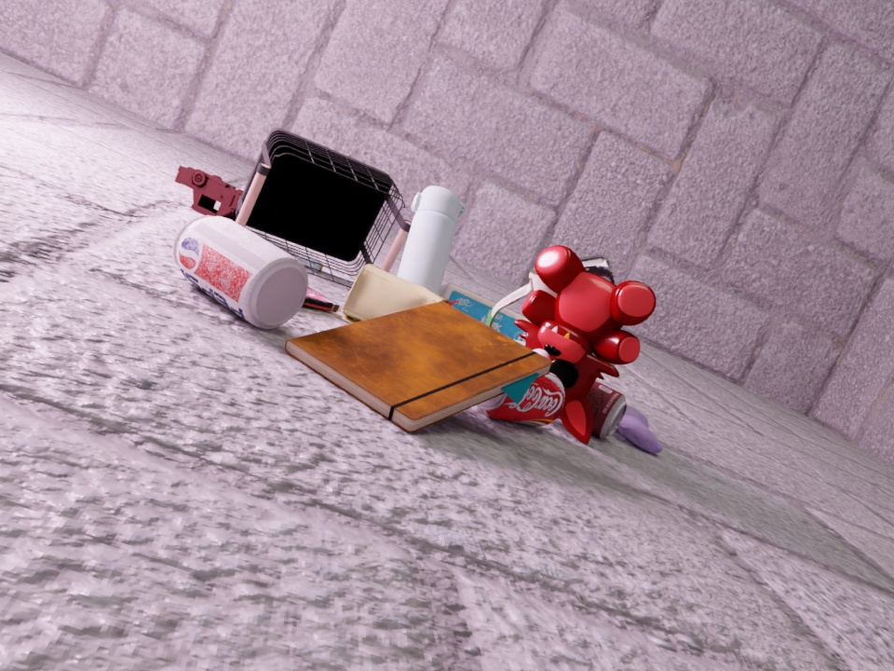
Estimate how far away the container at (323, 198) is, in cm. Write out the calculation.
Opposite edges: (246, 184), (401, 249)
Physical size: about 25.2 cm
Size in the image = sqrt((401 - 246)^2 + (249 - 184)^2) = 168 px
Focal length: about 850 px
Distance = focal length * physical size / size in the image = 850 * 25.2 / 168 = 127.5 cm
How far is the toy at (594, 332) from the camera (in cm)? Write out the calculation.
Opposite edges: (601, 264), (543, 422)
Physical size: about 20.3 cm
Size in the image = sqrt((601 - 543)^2 + (422 - 264)^2) = 168 px
Distance = focal length * physical size / size in the image = 850 * 20.3 / 168 = 102.7 cm
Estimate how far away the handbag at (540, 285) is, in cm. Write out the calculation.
Opposite edges: (485, 318), (612, 272)
Physical size: about 18.1 cm
Size in the image = sqrt((612 - 485)^2 + (318 - 272)^2) = 135 px
Distance = focal length * physical size / size in the image = 850 * 18.1 / 135 = 114.0 cm
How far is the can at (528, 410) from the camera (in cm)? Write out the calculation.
Opposite edges: (487, 416), (560, 381)
Physical size: about 8.9 cm
Size in the image = sqrt((560 - 487)^2 + (416 - 381)^2) = 81 px
Distance = focal length * physical size / size in the image = 850 * 8.9 / 81 = 93.4 cm
